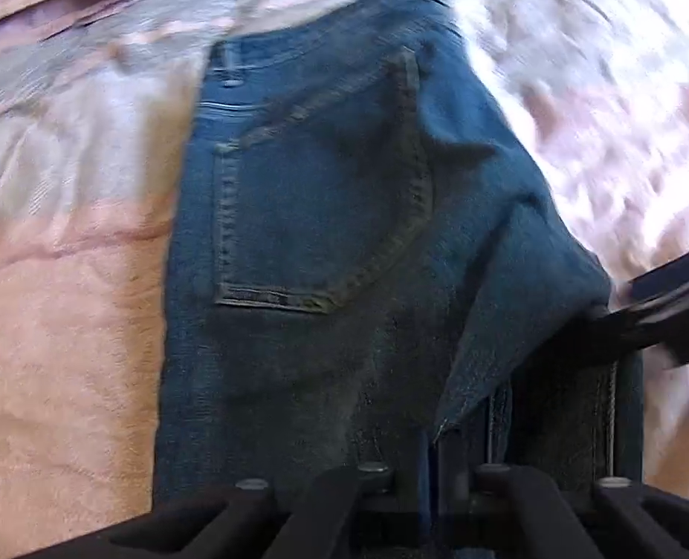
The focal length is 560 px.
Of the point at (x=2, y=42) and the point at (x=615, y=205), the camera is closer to the point at (x=615, y=205).
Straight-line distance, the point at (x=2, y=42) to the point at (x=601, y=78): 80.1 centimeters.
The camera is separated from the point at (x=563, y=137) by 32.2 centimeters.
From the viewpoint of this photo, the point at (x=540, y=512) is 7.9 centimeters away.
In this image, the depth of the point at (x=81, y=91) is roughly 55.2 centimeters.
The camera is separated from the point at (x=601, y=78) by 34.7 centimeters.
